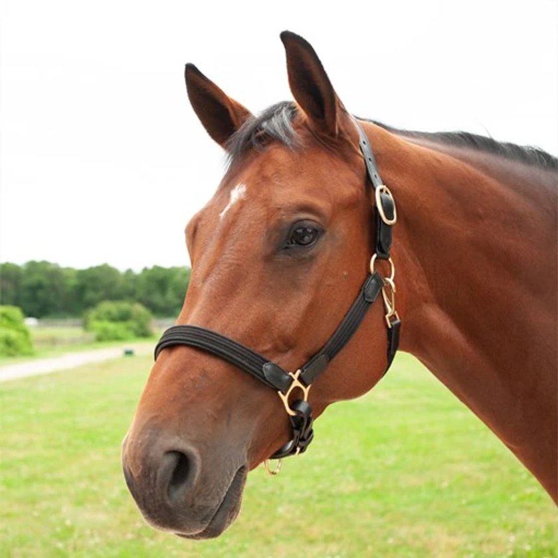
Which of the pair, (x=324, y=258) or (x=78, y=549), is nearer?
(x=324, y=258)

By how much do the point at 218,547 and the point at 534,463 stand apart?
5.47 m

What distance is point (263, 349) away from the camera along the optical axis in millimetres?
2152

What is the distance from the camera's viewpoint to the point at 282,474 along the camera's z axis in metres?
10.6

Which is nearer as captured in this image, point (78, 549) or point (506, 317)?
point (506, 317)

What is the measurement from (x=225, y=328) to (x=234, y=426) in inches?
13.4

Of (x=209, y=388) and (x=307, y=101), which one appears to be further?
(x=307, y=101)

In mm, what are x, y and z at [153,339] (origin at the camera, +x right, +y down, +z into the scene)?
(-14044, 6817, 67938)

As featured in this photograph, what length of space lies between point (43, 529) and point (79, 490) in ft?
5.94

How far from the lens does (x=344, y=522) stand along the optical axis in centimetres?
786

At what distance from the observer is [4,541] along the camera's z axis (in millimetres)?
7438

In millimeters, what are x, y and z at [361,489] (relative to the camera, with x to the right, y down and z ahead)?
(1259, 3210, 9219)

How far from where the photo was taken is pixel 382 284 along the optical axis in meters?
2.39

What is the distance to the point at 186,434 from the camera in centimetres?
196

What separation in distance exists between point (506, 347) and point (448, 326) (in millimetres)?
272

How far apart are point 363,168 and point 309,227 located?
1.35 ft

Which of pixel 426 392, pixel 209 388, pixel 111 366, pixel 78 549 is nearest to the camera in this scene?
pixel 209 388

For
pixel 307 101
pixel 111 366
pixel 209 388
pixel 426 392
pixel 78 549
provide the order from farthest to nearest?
1. pixel 111 366
2. pixel 426 392
3. pixel 78 549
4. pixel 307 101
5. pixel 209 388

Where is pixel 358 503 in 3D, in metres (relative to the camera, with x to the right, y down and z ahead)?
(1.12, 3.17, 8.57)

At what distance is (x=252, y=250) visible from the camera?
2158 mm

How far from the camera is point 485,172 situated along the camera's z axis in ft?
9.35

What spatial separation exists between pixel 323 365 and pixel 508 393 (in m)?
0.96

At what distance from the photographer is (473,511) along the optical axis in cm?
802
